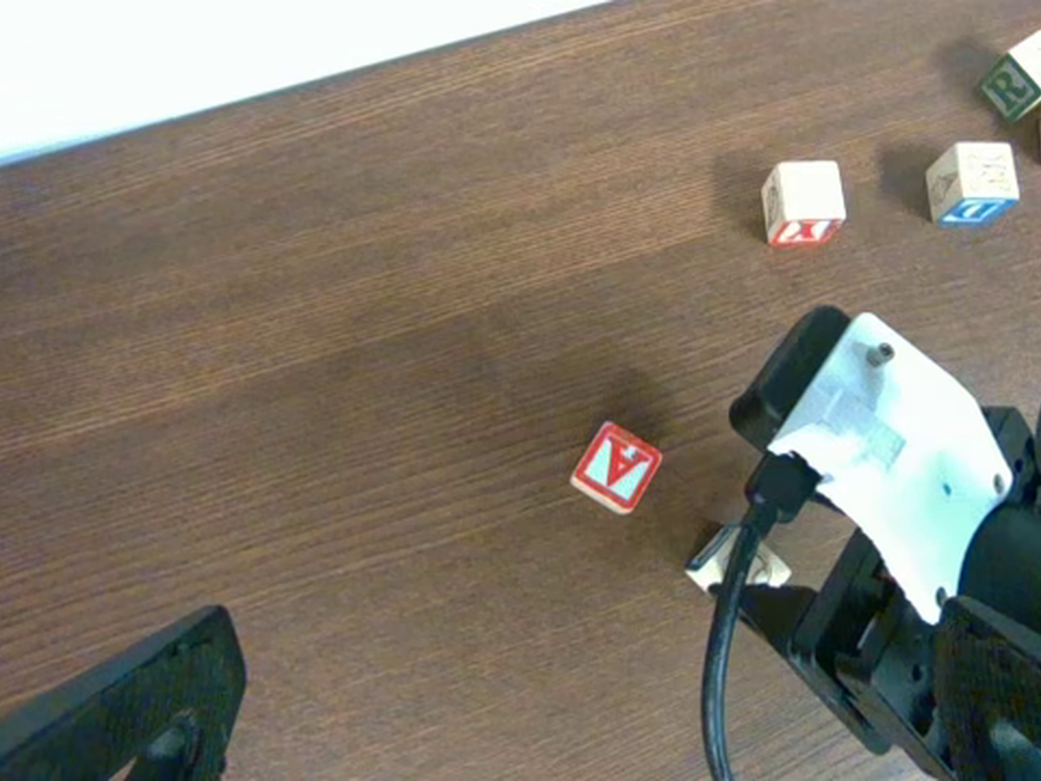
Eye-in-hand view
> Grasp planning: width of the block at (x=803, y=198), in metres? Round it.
0.04 metres wide.
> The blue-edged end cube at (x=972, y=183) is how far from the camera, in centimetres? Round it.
The camera is 35 centimetres from the blue-edged end cube at (x=972, y=183).
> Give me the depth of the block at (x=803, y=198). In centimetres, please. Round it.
The block at (x=803, y=198) sits about 34 centimetres away.
